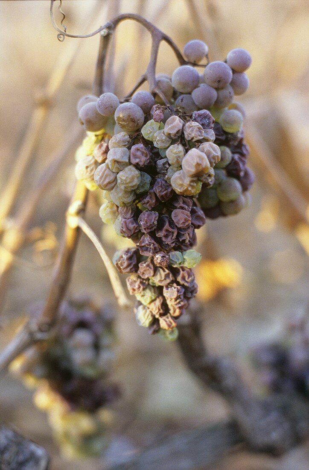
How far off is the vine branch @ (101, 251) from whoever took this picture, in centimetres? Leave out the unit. 33
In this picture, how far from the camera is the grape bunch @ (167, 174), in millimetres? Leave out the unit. 298
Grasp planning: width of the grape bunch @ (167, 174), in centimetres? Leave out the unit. 8
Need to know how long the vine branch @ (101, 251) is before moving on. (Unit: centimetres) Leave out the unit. 6
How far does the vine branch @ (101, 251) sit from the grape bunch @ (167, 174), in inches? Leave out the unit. 2
